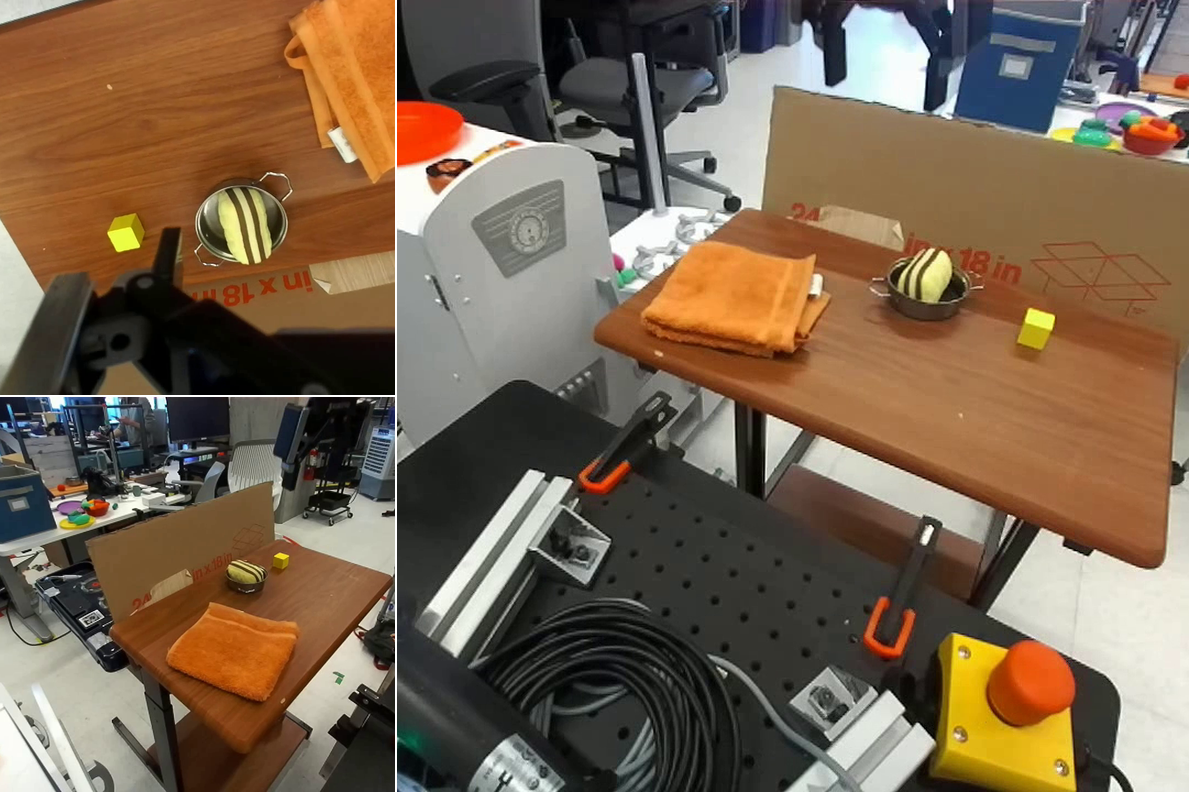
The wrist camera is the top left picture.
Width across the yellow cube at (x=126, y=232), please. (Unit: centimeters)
4.1 centimeters

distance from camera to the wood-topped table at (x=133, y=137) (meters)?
0.425 meters

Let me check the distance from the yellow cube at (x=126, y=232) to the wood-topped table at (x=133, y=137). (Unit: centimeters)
10.8 centimeters

